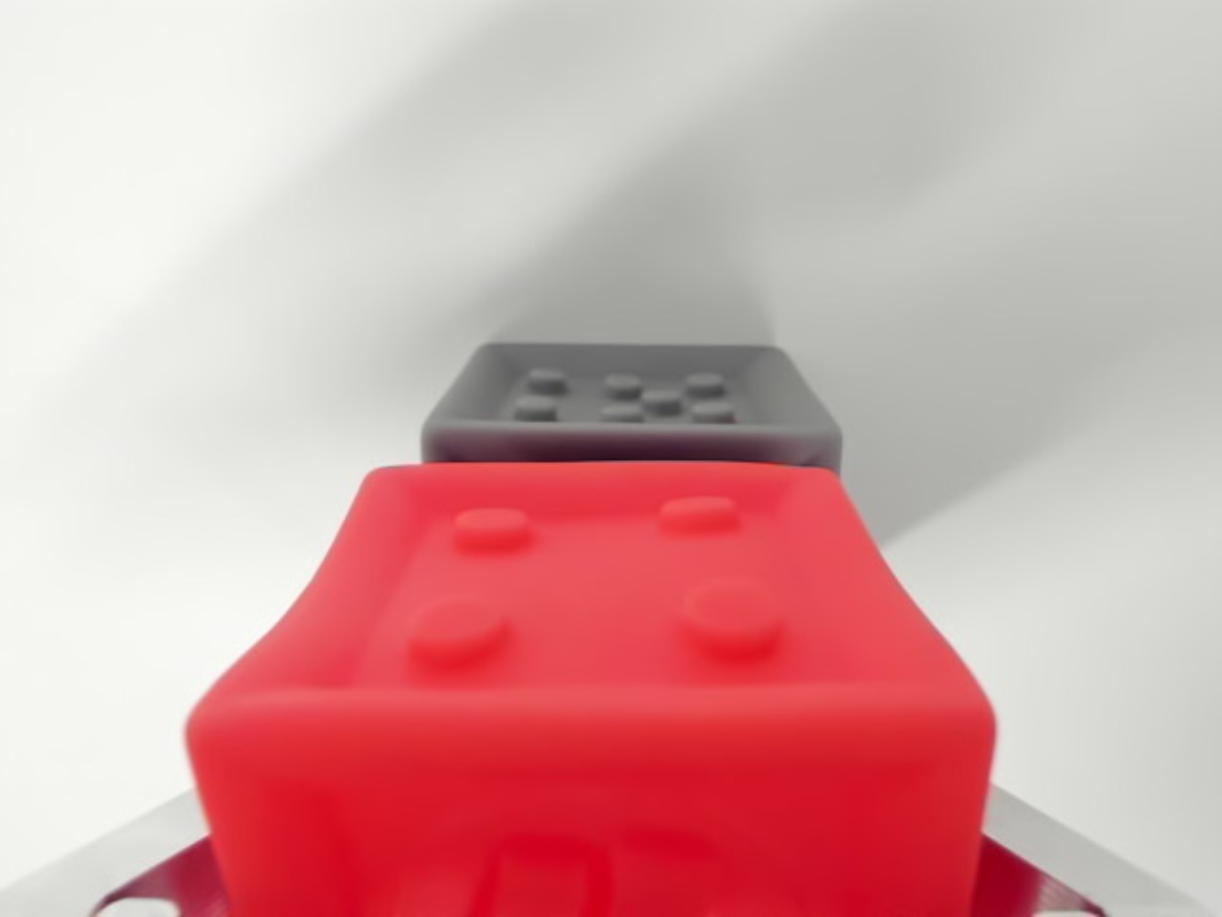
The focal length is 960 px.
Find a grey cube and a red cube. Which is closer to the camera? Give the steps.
Grey cube: at (527, 402), depth ≈ 13.4 cm
Red cube: at (583, 688), depth ≈ 6.7 cm
Depths: 6.7 < 13.4
Closer to the camera: red cube
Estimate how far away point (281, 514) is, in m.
0.183
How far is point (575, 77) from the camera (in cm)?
15.9
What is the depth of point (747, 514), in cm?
9.8
